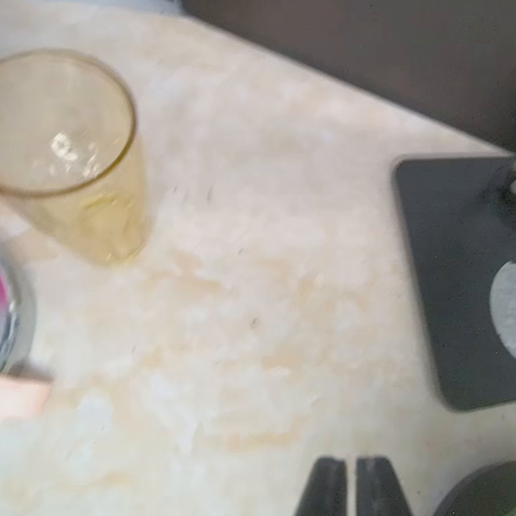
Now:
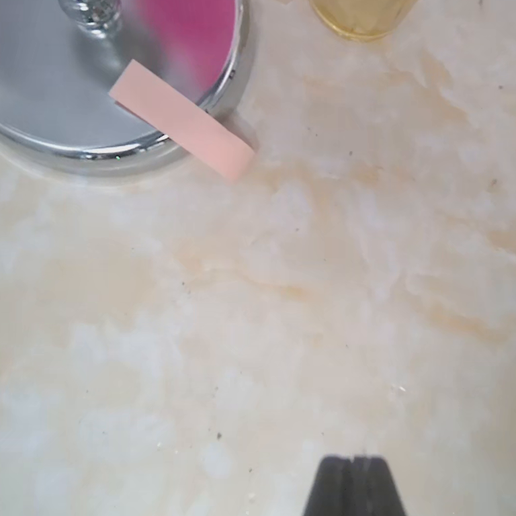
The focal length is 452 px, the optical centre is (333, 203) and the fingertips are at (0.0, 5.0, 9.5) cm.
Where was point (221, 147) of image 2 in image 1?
[16, 396]
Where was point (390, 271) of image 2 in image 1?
[189, 425]
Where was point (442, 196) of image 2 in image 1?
[216, 349]
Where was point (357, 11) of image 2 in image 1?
[106, 245]
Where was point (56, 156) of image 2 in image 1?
out of view
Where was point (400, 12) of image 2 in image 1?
[142, 231]
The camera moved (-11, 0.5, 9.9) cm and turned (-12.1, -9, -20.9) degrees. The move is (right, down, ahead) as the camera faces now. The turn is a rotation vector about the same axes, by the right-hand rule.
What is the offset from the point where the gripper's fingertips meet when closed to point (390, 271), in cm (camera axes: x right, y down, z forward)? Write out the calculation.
In image 1: (189, 425)
Lens distortion: small
Without the rotation = (189, 425) rotated by (12.1, 9, 20.9) degrees = (224, 266)
Disparity in x = 224 - 390 = -166 px
Pixels from centre = 224 - 333 = -109 px
Depth = (focal length * move right - pixels from centre * move ahead) / disparity = (452 * (-11) - (-109) * 9.9) / (-166) = (-4972 - (-1079.1)) / (-166) = -3892.9 / (-166) = 23.5 cm
Right of the camera ~ 2.9 cm
Down from the camera ~ 3.3 cm
From the fingertips = (right, down, depth) - fingertips = (2.9, 3.3, 23.5) - (0.0, 5.0, 9.5) = (2.9, -1.7, 14.0) cm
If I closed now, would that point be between the fingertips? no
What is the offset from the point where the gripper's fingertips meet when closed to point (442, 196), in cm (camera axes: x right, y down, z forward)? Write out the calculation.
In image 1: (216, 349)
Lens distortion: small
Without the rotation = (216, 349) rotated by (12.1, 9, 20.9) degrees = (266, 213)
Disparity in x = 266 - 442 = -176 px
Pixels from centre = 266 - 333 = -67 px
Depth = (focal length * move right - pixels from centre * move ahead) / disparity = (452 * (-11) - (-67) * 9.9) / (-176) = (-4972 - (-663.3)) / (-176) = -4308.7 / (-176) = 24.5 cm
Right of the camera = (x - centre x) * depth / focal length = (442 - 333) * 24.5 / 452 = 5.9 cm
Down from the camera = (y - centre y) * depth / focal length = (196 - 203) * 24.5 / 452 = -0.4 cm
From the fingertips = (right, down, depth) - fingertips = (5.9, -0.4, 24.5) - (0.0, 5.0, 9.5) = (5.9, -5.4, 15.0) cm
If I closed now, would that point be between the fingertips? no
